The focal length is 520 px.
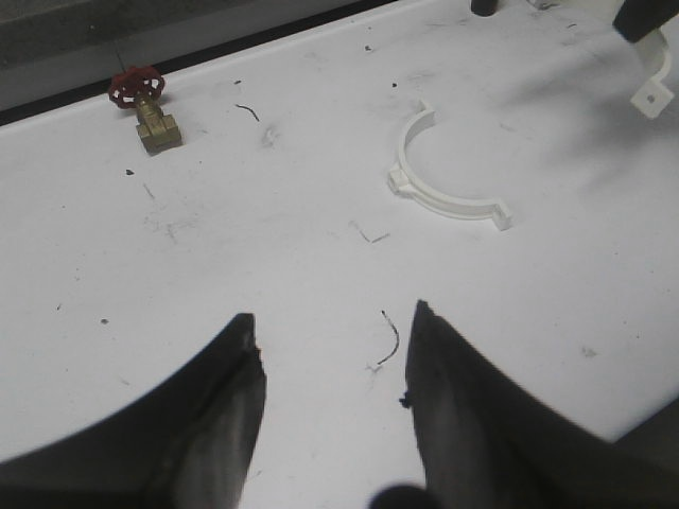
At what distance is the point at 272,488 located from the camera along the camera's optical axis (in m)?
0.321

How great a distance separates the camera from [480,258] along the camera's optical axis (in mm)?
417

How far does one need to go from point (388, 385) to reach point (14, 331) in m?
0.270

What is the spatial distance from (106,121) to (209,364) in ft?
1.532

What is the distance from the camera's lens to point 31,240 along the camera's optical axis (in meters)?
0.421

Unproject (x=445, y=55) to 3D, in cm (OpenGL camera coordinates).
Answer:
(11.3, 18.9, -56.4)

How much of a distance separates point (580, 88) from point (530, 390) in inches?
13.07

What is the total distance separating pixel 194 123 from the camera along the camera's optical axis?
49.8 cm

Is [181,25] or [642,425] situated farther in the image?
[181,25]

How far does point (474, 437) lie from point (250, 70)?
1.685 feet

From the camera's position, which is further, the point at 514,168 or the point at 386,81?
the point at 386,81

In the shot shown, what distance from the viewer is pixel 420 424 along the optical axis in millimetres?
115

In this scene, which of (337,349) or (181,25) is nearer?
(337,349)

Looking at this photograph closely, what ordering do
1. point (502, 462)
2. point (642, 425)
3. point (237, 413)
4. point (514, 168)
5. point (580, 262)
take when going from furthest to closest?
point (514, 168)
point (580, 262)
point (642, 425)
point (237, 413)
point (502, 462)

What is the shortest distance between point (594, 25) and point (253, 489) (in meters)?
0.589

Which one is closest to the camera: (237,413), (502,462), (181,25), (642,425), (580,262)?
(502,462)

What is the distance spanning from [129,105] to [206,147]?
0.286 ft

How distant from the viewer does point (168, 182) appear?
456 mm

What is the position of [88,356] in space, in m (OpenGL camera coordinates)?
(-0.176, -0.088, -0.367)

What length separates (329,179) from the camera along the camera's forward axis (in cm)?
46.2

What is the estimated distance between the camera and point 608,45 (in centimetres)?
57.8

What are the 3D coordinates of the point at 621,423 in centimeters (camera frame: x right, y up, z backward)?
(18.5, -12.7, -34.6)

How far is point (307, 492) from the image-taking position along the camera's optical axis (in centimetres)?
32.0
